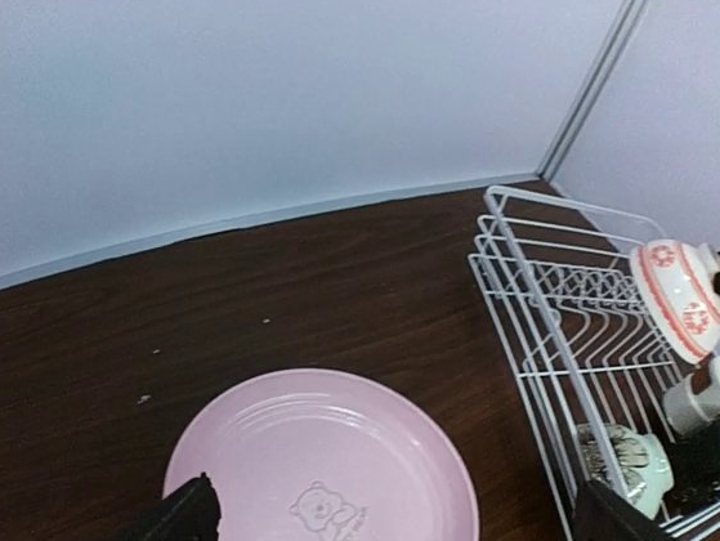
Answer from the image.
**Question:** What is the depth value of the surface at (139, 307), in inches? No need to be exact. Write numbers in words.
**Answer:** fifteen inches

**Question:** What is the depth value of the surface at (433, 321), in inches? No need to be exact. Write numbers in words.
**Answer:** eighteen inches

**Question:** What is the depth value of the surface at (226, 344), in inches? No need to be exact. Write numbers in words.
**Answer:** fifteen inches

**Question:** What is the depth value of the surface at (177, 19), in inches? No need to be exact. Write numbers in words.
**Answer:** thirteen inches

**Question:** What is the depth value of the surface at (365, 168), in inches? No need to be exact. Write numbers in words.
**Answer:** twenty-three inches

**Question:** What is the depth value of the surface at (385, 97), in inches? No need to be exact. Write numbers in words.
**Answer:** twenty inches

